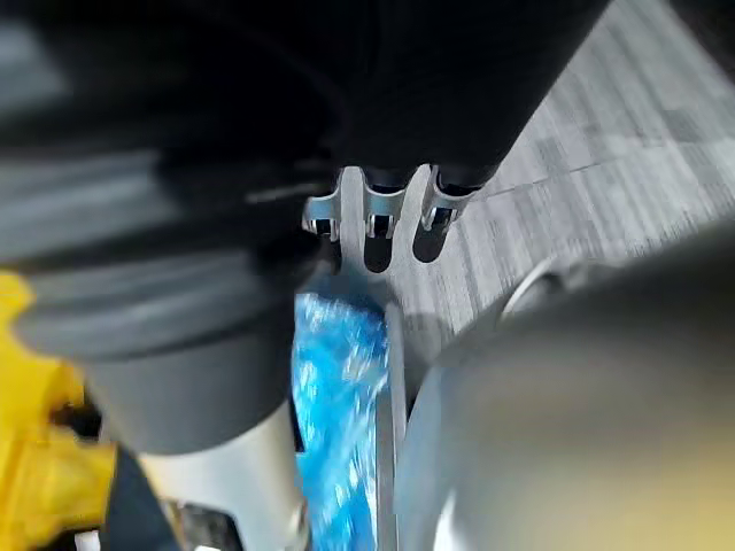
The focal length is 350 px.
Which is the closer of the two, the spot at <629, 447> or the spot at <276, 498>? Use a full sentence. Between the spot at <629, 447> and the spot at <276, 498>, the lens is nearest to the spot at <276, 498>.
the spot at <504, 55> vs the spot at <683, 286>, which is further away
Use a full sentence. Between the spot at <504, 55> and the spot at <683, 286>, the more distant from the lens is the spot at <683, 286>.
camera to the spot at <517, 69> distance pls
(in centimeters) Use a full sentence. Looking through the camera, the spot at <517, 69> is about 6.5 cm away.
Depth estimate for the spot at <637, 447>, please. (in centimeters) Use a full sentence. The spot at <637, 447> is at a depth of 10.0 cm.
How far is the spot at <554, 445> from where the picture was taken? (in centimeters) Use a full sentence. The spot at <554, 445> is at a depth of 11.2 cm.
